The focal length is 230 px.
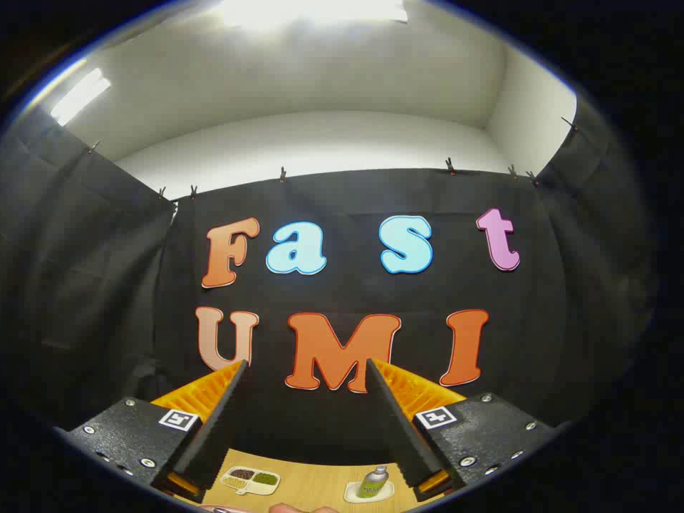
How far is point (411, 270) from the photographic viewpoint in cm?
73.4

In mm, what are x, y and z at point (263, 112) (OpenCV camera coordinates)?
(-758, -1775, 1932)

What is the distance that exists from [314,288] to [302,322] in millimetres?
133

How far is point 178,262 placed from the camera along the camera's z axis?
0.888m

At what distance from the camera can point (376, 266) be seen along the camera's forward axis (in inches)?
29.86

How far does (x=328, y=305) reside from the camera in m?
0.729

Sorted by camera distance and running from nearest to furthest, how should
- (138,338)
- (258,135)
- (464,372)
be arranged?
(464,372) → (138,338) → (258,135)

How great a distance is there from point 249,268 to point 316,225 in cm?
31.4

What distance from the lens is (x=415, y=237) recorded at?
2.553 feet

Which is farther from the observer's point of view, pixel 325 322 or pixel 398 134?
pixel 398 134

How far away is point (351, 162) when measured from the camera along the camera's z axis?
5.354 ft

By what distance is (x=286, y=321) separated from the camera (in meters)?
0.725

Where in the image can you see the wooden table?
(311, 488)

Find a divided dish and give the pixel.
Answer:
(250, 479)

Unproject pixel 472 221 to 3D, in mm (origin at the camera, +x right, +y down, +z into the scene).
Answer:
(498, -154, 775)

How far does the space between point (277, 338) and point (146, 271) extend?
73.4 centimetres

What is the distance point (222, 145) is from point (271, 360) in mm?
2258

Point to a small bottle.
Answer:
(373, 482)

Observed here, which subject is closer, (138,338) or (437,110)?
(138,338)

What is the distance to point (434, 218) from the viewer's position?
799mm
